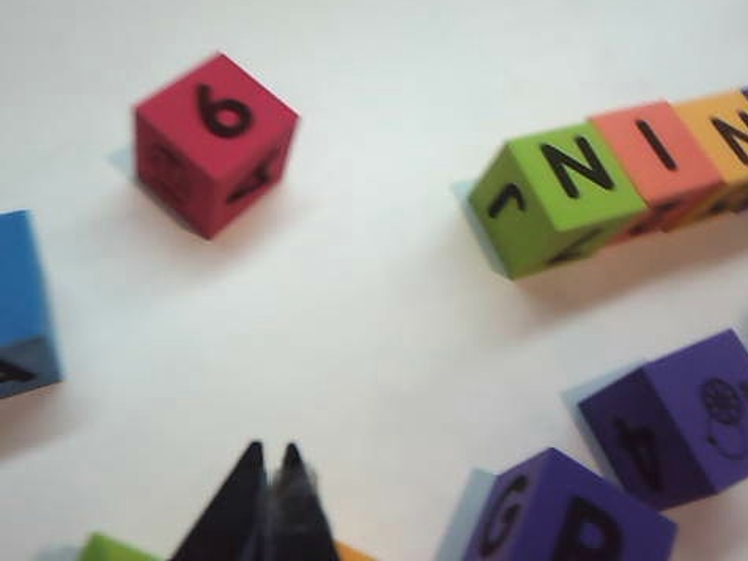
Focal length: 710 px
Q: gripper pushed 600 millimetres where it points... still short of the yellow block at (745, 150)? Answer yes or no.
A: no
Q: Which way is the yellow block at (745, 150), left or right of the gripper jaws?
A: right
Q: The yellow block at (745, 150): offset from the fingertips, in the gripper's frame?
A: 206 millimetres to the right / 78 millimetres down / 256 millimetres forward
